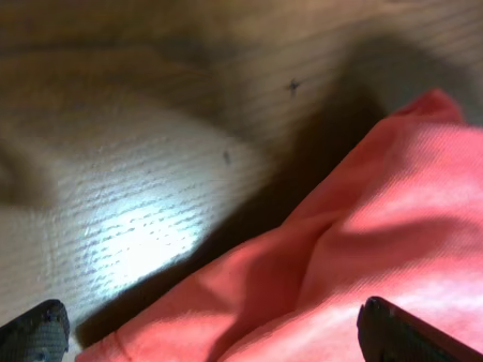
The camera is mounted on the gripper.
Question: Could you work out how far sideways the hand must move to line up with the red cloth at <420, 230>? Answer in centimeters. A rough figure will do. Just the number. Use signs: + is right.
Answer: +8

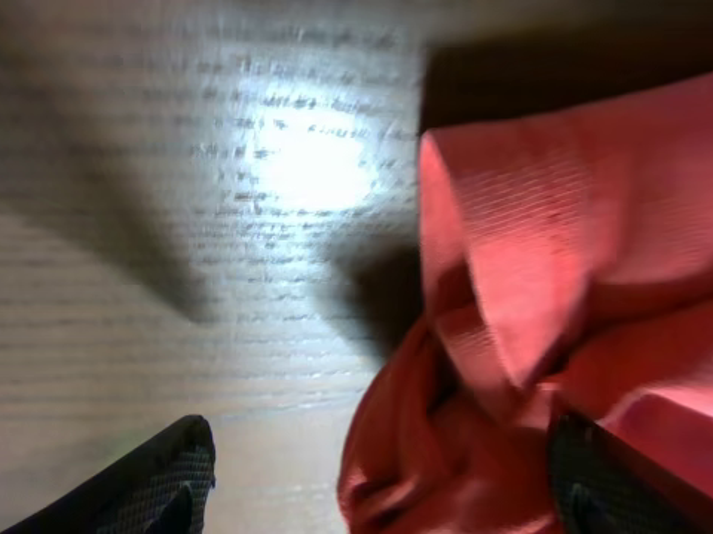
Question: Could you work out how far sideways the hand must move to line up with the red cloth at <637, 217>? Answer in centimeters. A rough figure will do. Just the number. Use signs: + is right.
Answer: +4

